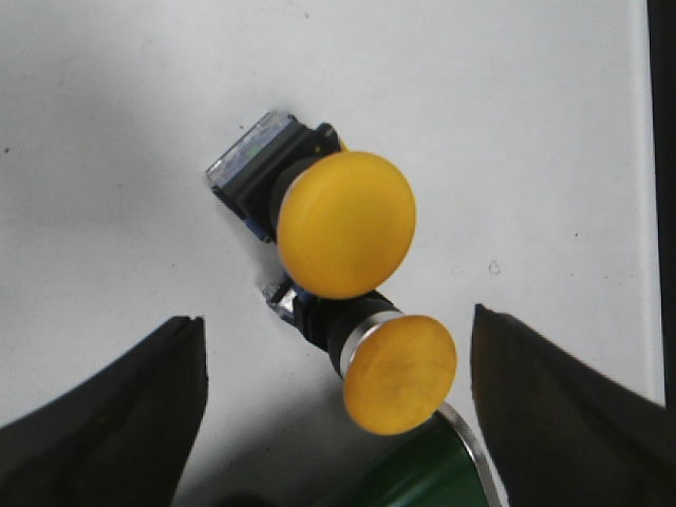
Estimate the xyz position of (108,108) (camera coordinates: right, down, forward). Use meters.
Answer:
(-0.072, -0.039, 0.165)

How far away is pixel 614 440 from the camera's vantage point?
6.6cm

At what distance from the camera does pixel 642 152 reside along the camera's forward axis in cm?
28.1

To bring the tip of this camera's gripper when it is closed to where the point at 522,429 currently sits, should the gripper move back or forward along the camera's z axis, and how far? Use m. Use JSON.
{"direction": "back", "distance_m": 0.020}

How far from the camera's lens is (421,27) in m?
0.203

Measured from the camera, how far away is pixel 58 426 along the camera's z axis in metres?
0.071

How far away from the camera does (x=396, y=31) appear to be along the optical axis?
199 millimetres

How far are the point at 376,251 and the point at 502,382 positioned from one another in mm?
45

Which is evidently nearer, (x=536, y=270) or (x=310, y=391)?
(x=310, y=391)

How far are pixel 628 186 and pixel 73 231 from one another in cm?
27.0

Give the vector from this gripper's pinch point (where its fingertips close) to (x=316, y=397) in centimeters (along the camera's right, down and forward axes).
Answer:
(-1.0, 4.2, 11.9)

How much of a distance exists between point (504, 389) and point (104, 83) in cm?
14.3

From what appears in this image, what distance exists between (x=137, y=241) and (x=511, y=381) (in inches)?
5.26

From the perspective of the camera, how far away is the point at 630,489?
62 mm

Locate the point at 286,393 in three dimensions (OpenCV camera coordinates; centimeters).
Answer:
(-2.3, 7.0, 22.8)

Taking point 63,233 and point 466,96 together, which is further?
point 466,96

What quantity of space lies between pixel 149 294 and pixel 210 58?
8.5cm

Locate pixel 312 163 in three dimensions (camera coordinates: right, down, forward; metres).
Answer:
(-0.007, -0.019, 0.143)

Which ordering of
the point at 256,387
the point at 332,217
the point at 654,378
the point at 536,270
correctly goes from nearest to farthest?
the point at 332,217 → the point at 256,387 → the point at 536,270 → the point at 654,378

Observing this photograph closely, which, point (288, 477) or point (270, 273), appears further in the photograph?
point (288, 477)

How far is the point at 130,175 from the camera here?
0.174m

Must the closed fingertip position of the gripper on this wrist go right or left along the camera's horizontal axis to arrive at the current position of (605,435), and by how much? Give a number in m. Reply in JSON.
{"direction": "right", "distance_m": 0.035}

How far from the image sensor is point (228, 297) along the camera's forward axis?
203 mm

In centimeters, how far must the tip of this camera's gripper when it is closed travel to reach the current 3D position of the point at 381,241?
3.7

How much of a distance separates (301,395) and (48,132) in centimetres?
14.5

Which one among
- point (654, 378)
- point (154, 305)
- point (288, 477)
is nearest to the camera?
point (154, 305)

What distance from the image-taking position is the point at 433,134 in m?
0.220
